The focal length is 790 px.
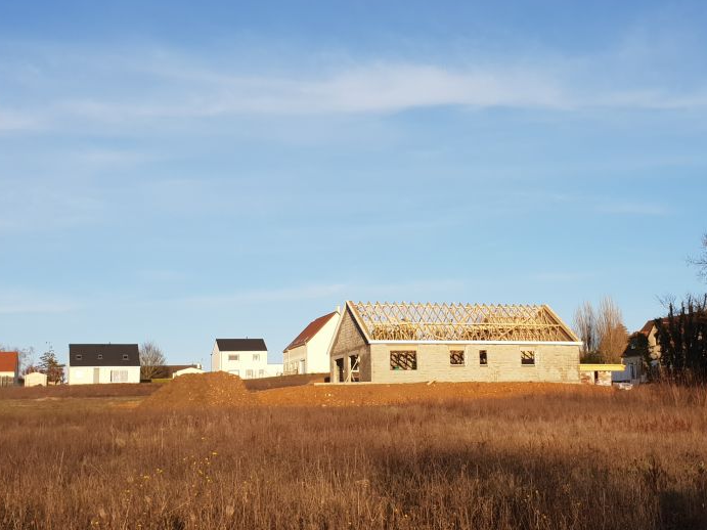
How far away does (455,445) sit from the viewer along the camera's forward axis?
1221cm

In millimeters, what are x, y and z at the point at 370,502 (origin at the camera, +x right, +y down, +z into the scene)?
(166, 2106, 7047)

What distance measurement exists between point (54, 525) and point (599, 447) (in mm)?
7806

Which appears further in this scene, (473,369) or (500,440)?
(473,369)

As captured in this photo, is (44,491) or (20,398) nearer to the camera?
(44,491)

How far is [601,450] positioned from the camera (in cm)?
1123

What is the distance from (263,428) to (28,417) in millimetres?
9595

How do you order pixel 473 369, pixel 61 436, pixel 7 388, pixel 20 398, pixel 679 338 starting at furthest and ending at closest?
1. pixel 7 388
2. pixel 20 398
3. pixel 473 369
4. pixel 679 338
5. pixel 61 436

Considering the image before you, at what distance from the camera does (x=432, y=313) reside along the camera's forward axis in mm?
42686

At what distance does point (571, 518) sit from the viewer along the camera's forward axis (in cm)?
652

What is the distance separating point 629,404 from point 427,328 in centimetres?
2013

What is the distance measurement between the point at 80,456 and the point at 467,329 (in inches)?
1220

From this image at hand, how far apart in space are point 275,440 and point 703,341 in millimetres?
23898

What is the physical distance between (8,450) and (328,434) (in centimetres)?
525

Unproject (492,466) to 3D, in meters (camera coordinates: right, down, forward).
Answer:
(1.74, 2.50, 9.73)

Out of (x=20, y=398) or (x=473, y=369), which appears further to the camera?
(x=20, y=398)

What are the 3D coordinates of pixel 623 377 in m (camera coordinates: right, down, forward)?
(22.16, 9.23, 62.88)

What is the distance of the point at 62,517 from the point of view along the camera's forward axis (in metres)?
7.02

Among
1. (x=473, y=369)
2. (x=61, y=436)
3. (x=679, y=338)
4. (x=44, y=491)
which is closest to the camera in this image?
(x=44, y=491)

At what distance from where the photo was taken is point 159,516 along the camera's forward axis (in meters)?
6.75

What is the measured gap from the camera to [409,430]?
49.1ft

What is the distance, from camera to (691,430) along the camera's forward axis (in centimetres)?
1484

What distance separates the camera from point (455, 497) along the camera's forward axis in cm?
719
